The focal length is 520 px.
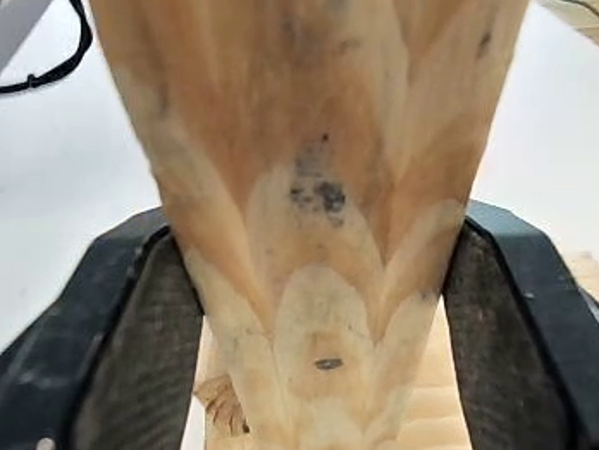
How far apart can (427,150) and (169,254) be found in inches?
1.49

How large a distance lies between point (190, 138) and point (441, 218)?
0.036 m

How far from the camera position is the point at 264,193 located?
65mm

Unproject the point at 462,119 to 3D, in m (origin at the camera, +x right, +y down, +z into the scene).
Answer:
(0.020, -0.013, 0.062)

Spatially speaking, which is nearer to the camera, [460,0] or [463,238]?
[460,0]

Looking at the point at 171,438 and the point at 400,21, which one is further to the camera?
the point at 171,438

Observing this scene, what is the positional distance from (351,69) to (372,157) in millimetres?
11

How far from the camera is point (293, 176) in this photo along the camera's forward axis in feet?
0.205

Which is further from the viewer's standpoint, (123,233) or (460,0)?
(123,233)

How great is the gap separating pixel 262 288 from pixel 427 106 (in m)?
0.035

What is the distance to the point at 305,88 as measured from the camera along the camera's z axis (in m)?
0.056

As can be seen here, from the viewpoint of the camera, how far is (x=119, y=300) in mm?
62

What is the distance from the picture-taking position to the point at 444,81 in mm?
58

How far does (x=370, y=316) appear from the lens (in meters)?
0.081

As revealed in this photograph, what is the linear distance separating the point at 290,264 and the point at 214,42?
31 millimetres

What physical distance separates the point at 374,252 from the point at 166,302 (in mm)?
29

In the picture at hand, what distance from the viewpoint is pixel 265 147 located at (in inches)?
2.37

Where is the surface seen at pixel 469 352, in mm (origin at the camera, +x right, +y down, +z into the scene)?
(25, 18, 76)

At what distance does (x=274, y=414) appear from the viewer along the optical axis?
0.337ft

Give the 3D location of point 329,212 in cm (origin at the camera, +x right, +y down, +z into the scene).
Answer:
(0.4, -0.2, 6.6)

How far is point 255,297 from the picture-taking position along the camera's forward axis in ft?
0.255
